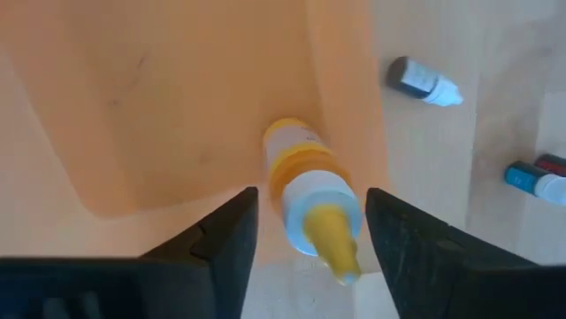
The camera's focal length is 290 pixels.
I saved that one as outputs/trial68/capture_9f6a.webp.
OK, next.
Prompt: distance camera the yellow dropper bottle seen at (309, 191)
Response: Roughly 9.4 centimetres.

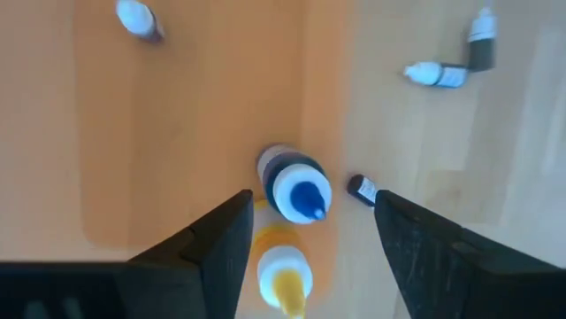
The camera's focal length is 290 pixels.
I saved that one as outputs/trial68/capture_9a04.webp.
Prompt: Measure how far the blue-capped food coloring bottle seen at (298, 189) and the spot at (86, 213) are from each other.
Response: Straight line: 17.3 centimetres.

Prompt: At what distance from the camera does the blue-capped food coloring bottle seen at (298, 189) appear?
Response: 13.1 centimetres.

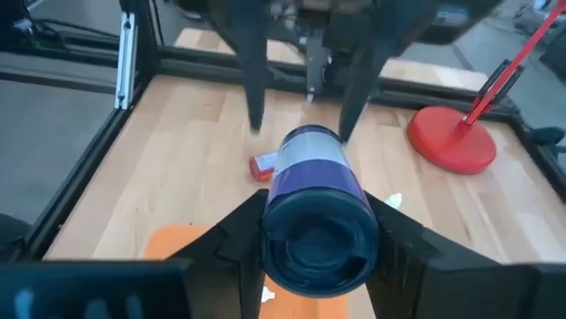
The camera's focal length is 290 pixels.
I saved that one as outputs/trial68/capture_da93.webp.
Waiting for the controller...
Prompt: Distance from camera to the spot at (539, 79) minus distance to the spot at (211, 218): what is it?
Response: It's 222.4 centimetres deeper.

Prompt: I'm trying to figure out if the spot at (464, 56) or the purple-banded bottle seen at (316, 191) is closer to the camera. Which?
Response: The purple-banded bottle seen at (316, 191), it seems.

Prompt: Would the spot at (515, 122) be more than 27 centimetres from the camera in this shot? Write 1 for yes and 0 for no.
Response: 1

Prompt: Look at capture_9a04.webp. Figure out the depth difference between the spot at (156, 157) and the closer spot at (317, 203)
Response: By about 8.5 centimetres.

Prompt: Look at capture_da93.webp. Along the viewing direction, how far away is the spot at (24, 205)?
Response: Around 118.4 centimetres.

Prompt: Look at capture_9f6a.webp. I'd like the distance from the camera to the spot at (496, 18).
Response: It's 17.4 centimetres away.

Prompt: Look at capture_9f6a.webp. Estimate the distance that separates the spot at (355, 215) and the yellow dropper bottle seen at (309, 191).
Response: approx 1.7 centimetres

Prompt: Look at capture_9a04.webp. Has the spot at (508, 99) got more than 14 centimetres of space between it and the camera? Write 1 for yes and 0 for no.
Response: 1

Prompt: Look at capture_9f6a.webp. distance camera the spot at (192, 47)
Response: It's about 16.0 centimetres away.

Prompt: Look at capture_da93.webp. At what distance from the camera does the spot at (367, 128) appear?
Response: I'd estimate 51.7 centimetres.

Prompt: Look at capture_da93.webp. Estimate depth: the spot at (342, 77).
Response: 52.7 centimetres.

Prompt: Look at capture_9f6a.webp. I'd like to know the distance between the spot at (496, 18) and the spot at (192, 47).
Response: Just about 18.3 centimetres.

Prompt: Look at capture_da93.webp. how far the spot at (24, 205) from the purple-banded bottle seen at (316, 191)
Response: Best guess: 156.2 centimetres.

